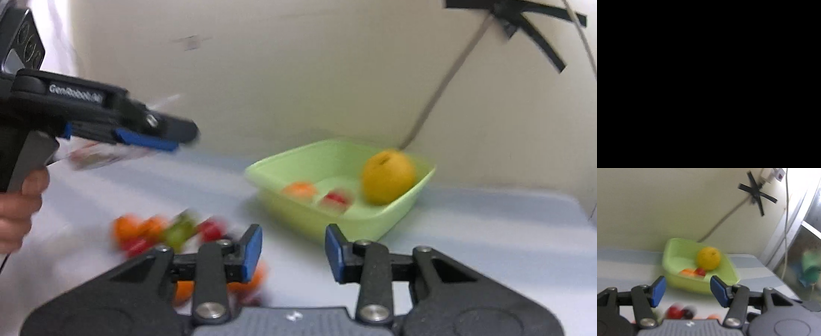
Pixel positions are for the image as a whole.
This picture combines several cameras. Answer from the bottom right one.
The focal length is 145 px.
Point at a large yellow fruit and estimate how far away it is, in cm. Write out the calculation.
Position in the image: (708, 258)
Edges: (697, 254), (720, 263)
Apparent size = sqrt((720 - 697)**2 + (263 - 254)**2) = 25 px
Actual size ~ 6.7 cm
Depth = focal length * actual size / apparent size = 145 * 6.7 / 25 = 38.9 cm
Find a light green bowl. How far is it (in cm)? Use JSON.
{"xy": [687, 282], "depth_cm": 28.2}
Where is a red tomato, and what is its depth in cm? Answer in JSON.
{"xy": [700, 272], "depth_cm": 35.4}
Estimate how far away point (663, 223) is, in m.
0.379
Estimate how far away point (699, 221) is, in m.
0.420
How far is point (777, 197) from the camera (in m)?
0.495
